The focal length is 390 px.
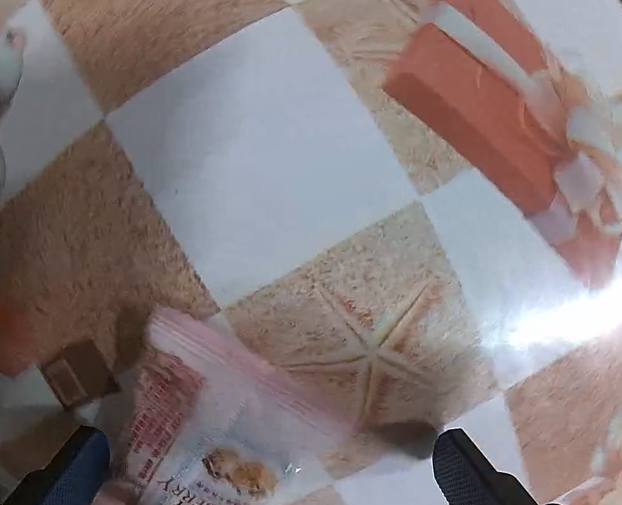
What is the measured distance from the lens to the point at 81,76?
7.7cm

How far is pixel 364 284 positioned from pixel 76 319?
2.77 inches

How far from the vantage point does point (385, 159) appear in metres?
0.08

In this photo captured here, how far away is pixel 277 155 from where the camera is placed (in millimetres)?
82

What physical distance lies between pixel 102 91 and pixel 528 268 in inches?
4.33

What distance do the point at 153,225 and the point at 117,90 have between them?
0.03 m

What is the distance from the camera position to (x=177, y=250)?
0.08 meters

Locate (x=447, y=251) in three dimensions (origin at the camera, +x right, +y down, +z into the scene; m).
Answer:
(0.031, -0.001, 0.086)

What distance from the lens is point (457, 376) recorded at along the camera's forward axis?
9.0 cm

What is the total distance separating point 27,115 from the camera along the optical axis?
0.253ft

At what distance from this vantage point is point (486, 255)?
87mm

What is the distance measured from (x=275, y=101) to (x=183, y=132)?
0.068ft

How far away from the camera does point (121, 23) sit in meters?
0.08

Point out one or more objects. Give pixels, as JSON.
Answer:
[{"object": "pink packet", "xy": [195, 442]}]

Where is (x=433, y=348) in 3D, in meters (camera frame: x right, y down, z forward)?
(0.029, 0.022, 0.089)
